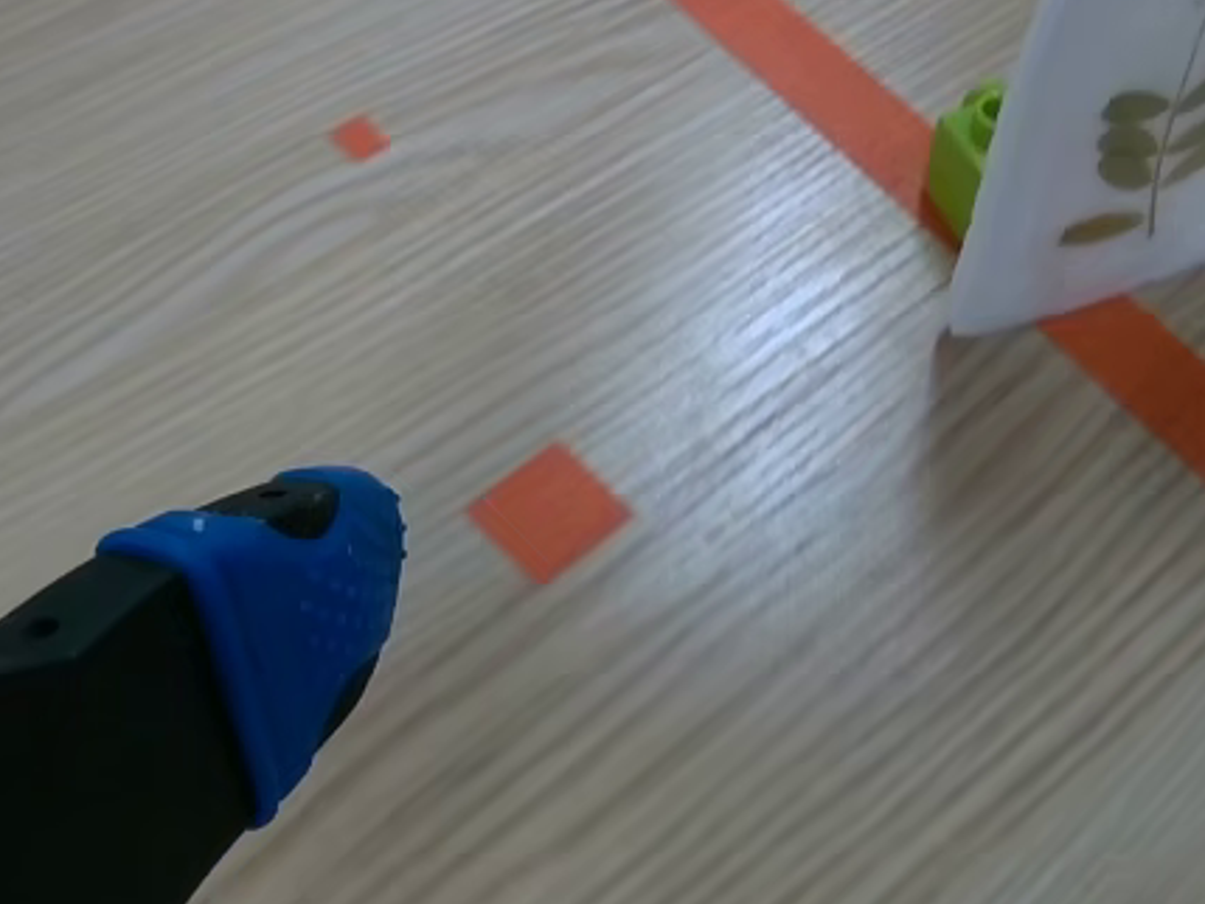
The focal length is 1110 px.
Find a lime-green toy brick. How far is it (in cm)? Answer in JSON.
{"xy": [964, 133], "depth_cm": 20.1}
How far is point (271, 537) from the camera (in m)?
0.092
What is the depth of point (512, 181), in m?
0.210
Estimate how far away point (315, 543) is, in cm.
9.7
